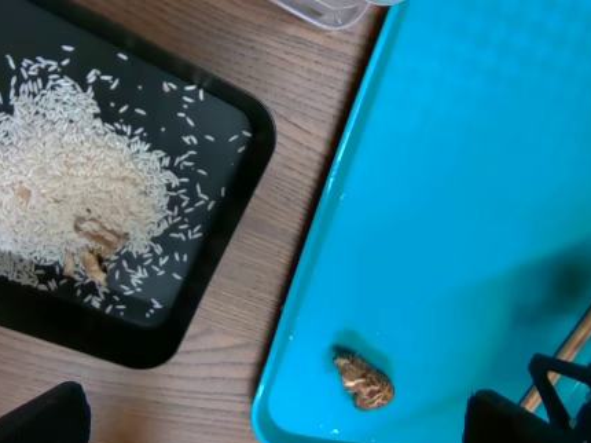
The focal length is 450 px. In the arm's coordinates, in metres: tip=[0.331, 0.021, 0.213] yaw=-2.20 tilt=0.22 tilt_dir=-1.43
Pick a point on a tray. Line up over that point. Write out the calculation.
Tray: pixel (532, 130)
Going straight down, the gripper lands at: (225, 204)
Error right in the picture ≈ 0.219 m
Error up in the picture ≈ 0.049 m
Picture right, in the arm's axes = (cos(yaw), sin(yaw)) = (cos(-2.20), sin(-2.20)) = (-0.589, -0.808)
Picture up, in the arm's axes = (-sin(yaw), cos(yaw)) = (0.808, -0.589)
Move = error right × picture right + error up × picture up = 0.219 × (-0.589, -0.808) + 0.049 × (0.808, -0.589) = (-0.089, -0.206) m
New position = tip + move = (0.331, 0.021) + (-0.089, -0.206) = (0.242, -0.185) m
Distance to move = √((-0.089)² + (-0.206)²) = 0.224 m
Lined up before the move (within 0.02 m)? 0.224 ≥ 0.02, so no
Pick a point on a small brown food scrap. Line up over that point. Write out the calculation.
Small brown food scrap: pixel (367, 384)
Going straight down, the gripper lands at: (225, 204)
Error right in the picture ≈ 0.101 m
Error up in the picture ≈ -0.133 m
Picture right, in the arm's axes = (cos(yaw), sin(yaw)) = (cos(-2.20), sin(-2.20)) = (-0.589, -0.808)
Picture up, in the arm's axes = (-sin(yaw), cos(yaw)) = (0.808, -0.589)
Move = error right × picture right + error up × picture up = 0.101 × (-0.589, -0.808) + (-0.133) × (0.808, -0.589) = (-0.167, -0.003) m
New position = tip + move = (0.331, 0.021) + (-0.167, -0.003) = (0.164, 0.018) m
Distance to move = √((-0.167)² + (-0.003)²) = 0.167 m
Lined up before the move (within 0.02 m)? 0.167 ≥ 0.02, so no
